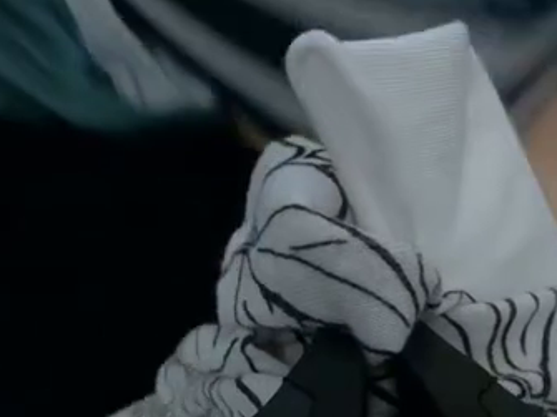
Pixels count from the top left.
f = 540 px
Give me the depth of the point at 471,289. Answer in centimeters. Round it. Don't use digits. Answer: ten centimetres
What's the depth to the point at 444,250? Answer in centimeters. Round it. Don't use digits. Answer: ten centimetres
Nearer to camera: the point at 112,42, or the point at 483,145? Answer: the point at 483,145
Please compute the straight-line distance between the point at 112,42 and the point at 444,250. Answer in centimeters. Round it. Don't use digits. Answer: forty-one centimetres
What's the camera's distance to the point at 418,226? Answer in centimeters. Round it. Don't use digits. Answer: ten centimetres
